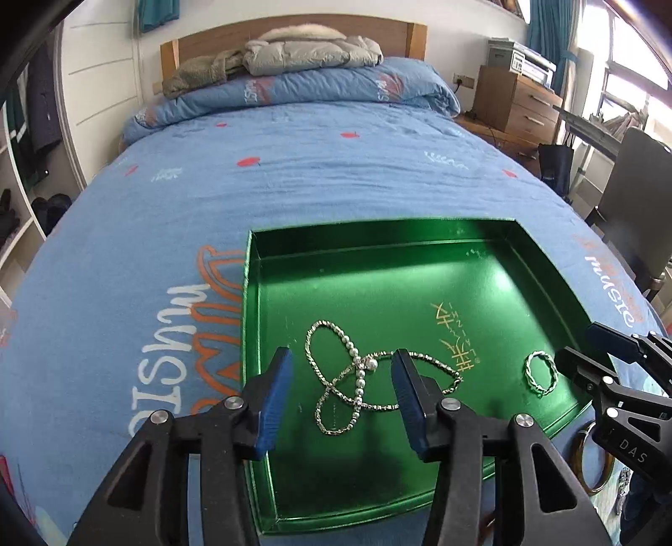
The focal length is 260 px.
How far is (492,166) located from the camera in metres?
0.486

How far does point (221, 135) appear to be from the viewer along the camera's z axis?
54.9cm

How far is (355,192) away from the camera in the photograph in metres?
0.333

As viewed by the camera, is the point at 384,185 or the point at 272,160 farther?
the point at 272,160

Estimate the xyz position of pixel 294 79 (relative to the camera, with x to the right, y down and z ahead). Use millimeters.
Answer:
(-191, -828, 777)

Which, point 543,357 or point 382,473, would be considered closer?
point 382,473

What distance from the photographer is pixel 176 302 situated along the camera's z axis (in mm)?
199

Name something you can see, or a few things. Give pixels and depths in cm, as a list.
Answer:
- blue bedspread [293, 177]: 35.7 cm

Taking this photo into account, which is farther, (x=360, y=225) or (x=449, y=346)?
(x=360, y=225)

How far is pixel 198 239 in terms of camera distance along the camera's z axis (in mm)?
257

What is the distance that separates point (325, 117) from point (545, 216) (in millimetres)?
624

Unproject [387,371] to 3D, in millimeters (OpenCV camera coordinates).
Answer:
(32, 58, 169)

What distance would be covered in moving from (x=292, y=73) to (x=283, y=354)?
111.8 centimetres

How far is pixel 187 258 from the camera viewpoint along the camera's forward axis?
23.6 cm

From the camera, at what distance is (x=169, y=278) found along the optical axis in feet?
0.714

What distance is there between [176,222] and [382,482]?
35.1 cm

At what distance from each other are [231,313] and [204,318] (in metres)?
0.025

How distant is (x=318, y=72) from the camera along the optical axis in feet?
2.571
